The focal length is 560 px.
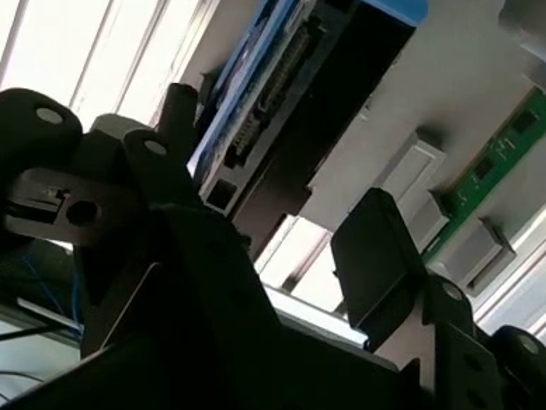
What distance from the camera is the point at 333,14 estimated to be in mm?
119

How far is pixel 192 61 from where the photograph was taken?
273 mm

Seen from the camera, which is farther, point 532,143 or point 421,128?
point 421,128

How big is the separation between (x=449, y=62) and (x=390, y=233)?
0.536 feet

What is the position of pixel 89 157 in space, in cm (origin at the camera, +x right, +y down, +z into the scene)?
(-3.5, -0.9, 10.4)

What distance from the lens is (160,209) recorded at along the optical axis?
9.0cm

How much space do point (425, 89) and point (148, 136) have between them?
19.8 cm

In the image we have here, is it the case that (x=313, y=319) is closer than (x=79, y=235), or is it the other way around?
(x=79, y=235)

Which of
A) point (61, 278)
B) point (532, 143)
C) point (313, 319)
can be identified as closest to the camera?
point (532, 143)

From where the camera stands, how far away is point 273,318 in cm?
7.9

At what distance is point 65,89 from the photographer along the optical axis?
285mm

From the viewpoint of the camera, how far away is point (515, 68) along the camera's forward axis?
276 millimetres

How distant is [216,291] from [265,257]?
0.26 m

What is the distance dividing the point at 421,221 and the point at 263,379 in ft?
0.83

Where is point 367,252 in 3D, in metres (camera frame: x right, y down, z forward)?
(0.024, 0.012, 0.146)

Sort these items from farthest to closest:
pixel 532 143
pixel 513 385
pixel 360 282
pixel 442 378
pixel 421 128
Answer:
pixel 421 128 > pixel 532 143 > pixel 360 282 > pixel 513 385 > pixel 442 378

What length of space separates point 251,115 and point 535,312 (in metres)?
0.30

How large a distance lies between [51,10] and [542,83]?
237mm

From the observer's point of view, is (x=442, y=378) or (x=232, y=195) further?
(x=232, y=195)

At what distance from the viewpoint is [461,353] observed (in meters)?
0.10

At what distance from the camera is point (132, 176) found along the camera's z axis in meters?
0.10

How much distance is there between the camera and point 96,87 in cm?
28.5

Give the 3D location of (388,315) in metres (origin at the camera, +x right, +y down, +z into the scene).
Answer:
(0.026, 0.025, 0.129)
